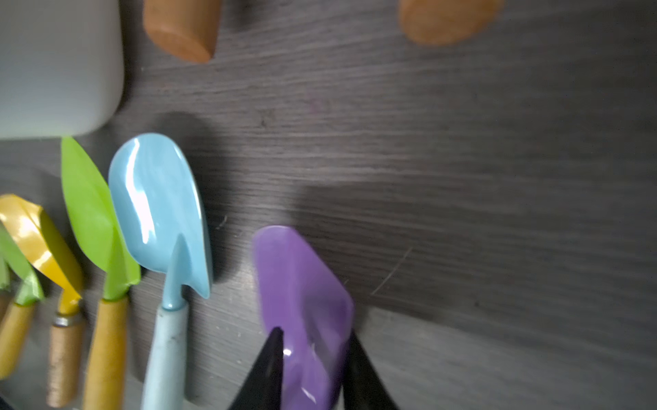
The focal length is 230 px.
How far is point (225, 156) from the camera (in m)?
0.118
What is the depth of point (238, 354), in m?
0.151
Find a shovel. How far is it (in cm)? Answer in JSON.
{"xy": [158, 207], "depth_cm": 13.3}
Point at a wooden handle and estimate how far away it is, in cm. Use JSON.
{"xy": [181, 23], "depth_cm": 7.7}
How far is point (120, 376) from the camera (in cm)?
18.7
